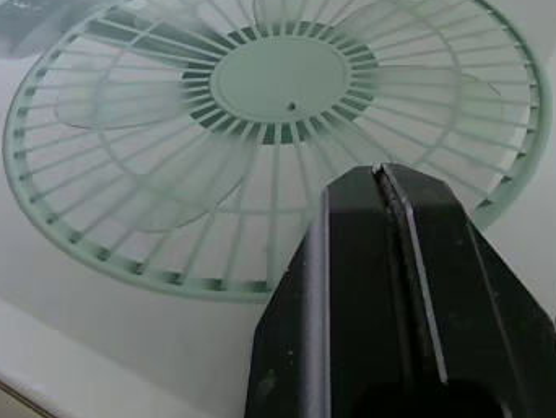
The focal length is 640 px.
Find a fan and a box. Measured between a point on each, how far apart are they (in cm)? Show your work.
Fan: at (179, 132), depth ≈ 12.3 cm
Box: at (104, 87), depth ≈ 13.4 cm
Difference in the image plane ≈ 2.1 cm
Depth difference = 13.4 − 12.3 = 1.1 cm
Distance = √(difference in the image plane² + depth difference²) = √(2.1² + 1.1²) = 2.4 cm
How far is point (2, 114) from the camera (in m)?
0.13
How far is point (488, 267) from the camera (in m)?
0.07
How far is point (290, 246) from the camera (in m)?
0.10
